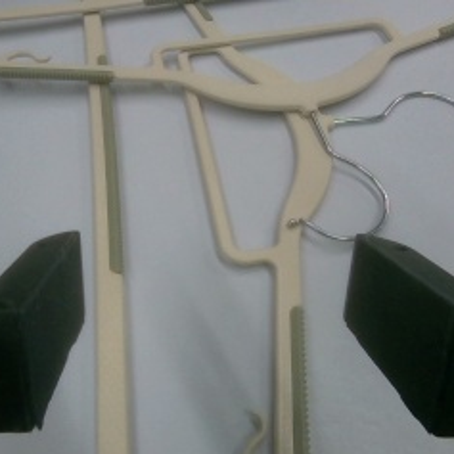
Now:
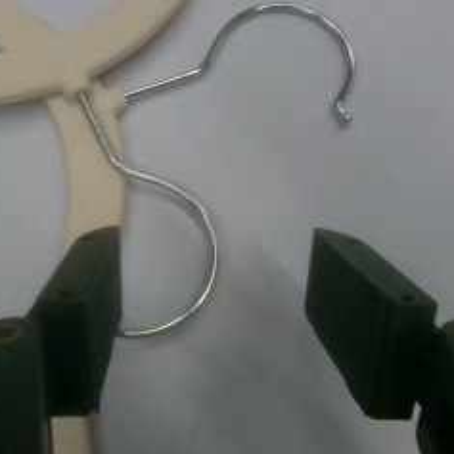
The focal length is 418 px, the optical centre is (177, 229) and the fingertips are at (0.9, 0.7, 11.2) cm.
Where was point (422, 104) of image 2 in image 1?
out of view
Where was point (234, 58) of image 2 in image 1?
[402, 115]
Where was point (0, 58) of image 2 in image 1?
[260, 87]
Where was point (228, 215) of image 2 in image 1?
[394, 194]
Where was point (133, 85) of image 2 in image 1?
[339, 116]
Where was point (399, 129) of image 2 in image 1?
out of view
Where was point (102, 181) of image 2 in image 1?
[319, 159]
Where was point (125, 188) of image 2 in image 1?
[331, 166]
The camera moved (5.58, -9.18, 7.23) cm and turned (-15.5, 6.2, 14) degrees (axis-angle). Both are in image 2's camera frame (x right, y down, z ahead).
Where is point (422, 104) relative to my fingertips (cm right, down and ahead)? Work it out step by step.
Same point in image 1: out of view, so can't triangulate
Depth by eye ≈ 13.6 cm
Right of the camera = (x - centre x) * depth / focal length = (422 - 177) * 13.6 / 418 = 8.0 cm
Down from the camera = (y - centre y) * depth / focal length = (104 - 229) * 13.6 / 418 = -4.1 cm
Offset = (right, down, depth) - fingertips = (8.0, -4.1, 13.6) - (0.9, 0.7, 11.2) = (7.1, -4.8, 2.4) cm
Between the fingers? no
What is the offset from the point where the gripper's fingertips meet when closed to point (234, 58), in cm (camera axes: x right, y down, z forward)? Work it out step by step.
Same point in image 1: (402, 115)
Lens distortion: small
Corrected for the turn = (402, 115) rotated by (15.5, -6.2, -14) degrees = (322, -62)
Parallax in y = -62 - 58 = -120 px
Pixels from centre = -62 - 229 = -291 px
Depth = (focal length * move down - pixels from centre * move ahead) / parallax = (418 * (-9.18) - (-291) * 7.23) / (-120) = (-3837.24 - (-2103.93)) / (-120) = -1733.31 / (-120) = 14.4 cm
Right of the camera = (x - centre x) * depth / focal length = (234 - 177) * 14.4 / 418 = 2.0 cm
Down from the camera = (y - centre y) * depth / focal length = (58 - 229) * 14.4 / 418 = -5.9 cm
Offset = (right, down, depth) - fingertips = (2.0, -5.9, 14.4) - (0.9, 0.7, 11.2) = (1.1, -6.6, 3.2) cm
Between the fingers? no
